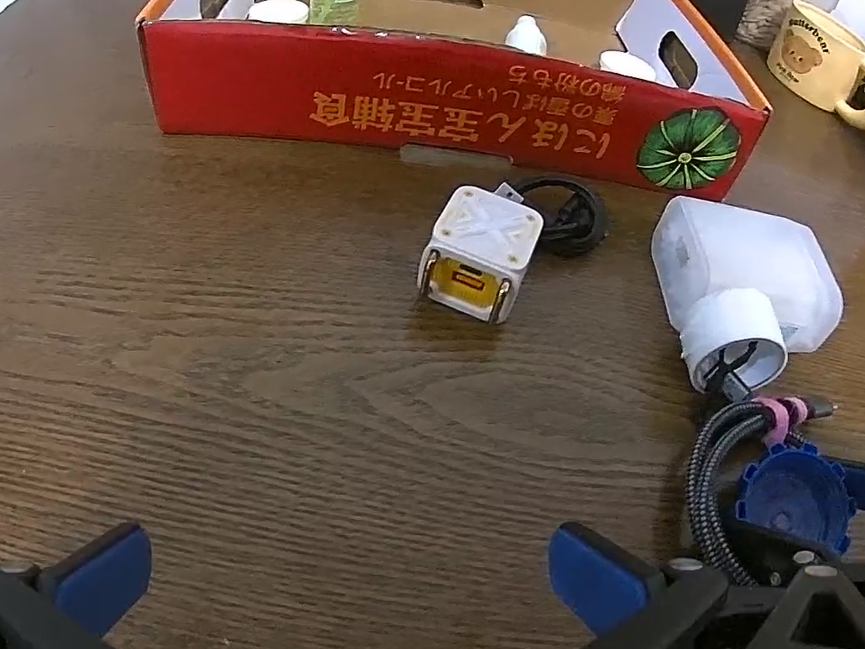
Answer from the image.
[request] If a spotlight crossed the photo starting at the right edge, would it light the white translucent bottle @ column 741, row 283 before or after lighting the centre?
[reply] before
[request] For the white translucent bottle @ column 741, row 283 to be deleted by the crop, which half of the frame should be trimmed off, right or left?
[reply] right
